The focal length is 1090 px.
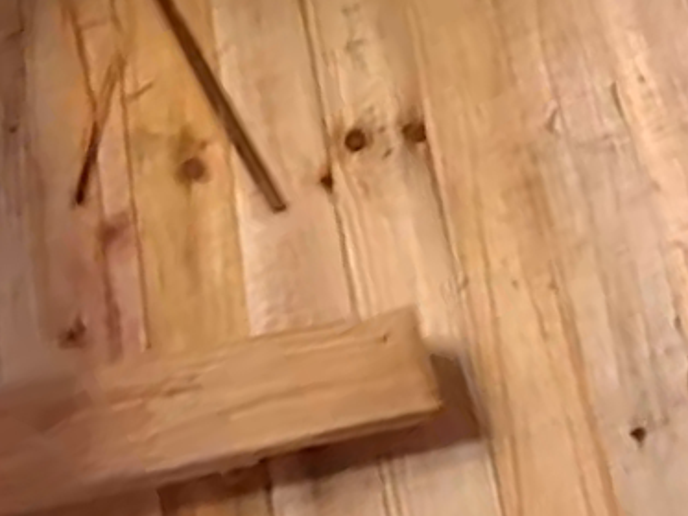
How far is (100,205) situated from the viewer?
0.458 m

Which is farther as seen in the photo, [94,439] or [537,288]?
[537,288]

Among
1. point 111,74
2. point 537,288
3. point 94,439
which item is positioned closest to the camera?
point 94,439

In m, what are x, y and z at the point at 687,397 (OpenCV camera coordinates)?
(0.132, 0.054, 0.416)

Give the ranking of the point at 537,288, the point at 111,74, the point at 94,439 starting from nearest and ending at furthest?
the point at 94,439 < the point at 537,288 < the point at 111,74

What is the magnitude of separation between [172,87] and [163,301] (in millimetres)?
98

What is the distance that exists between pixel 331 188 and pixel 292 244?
29 mm

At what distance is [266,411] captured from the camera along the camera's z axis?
0.395 m

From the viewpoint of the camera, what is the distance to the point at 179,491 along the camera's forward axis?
0.415 m

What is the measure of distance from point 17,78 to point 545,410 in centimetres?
26.5

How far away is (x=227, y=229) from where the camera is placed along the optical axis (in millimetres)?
454

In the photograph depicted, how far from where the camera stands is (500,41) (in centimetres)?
47.7

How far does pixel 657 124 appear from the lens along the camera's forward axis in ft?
1.501

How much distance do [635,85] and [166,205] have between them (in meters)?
0.205

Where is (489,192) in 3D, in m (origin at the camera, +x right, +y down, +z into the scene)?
(0.060, -0.027, 0.451)

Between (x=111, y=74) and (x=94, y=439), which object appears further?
(x=111, y=74)

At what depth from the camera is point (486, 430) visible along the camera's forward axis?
41.7 cm

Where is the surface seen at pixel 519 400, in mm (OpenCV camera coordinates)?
(67, 55, 419)

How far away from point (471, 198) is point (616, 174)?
0.061m

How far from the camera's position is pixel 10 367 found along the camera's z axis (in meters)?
0.430

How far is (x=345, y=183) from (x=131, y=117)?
0.097m

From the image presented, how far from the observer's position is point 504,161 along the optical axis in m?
0.456

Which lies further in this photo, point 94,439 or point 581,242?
point 581,242
